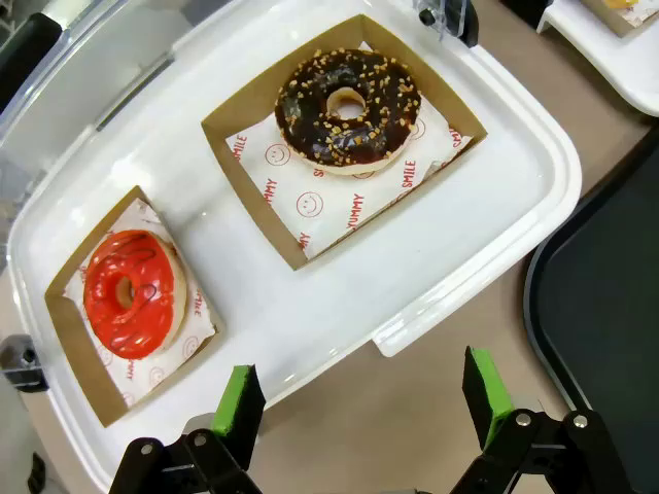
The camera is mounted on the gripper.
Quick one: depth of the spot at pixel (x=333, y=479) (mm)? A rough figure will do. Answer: 226
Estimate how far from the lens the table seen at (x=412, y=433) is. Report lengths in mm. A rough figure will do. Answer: 221
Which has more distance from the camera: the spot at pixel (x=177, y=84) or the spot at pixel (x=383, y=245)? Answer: spot at pixel (x=177, y=84)
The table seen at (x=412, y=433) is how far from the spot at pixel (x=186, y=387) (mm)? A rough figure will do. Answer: 164
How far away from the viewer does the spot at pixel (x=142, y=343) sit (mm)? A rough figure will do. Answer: 228
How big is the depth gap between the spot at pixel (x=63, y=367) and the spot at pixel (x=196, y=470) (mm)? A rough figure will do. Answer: 184
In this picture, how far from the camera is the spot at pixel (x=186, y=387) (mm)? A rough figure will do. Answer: 252
